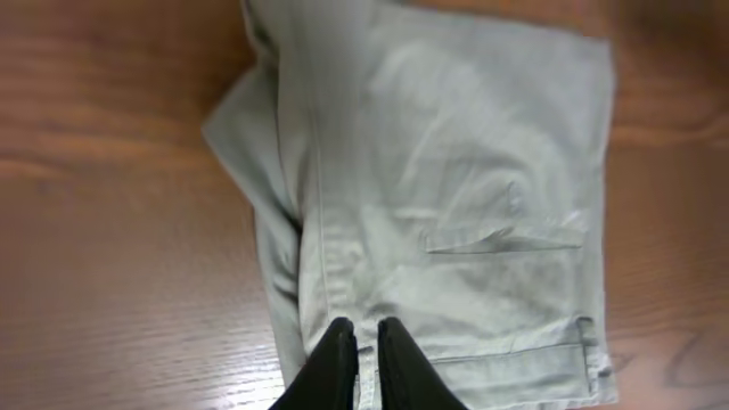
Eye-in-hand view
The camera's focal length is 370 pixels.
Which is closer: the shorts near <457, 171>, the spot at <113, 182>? spot at <113, 182>
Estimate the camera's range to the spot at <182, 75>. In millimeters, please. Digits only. 208
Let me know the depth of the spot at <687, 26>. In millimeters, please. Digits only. 346
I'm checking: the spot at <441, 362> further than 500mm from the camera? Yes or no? no
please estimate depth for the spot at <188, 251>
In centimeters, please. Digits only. 21
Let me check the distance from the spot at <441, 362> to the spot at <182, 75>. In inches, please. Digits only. 9
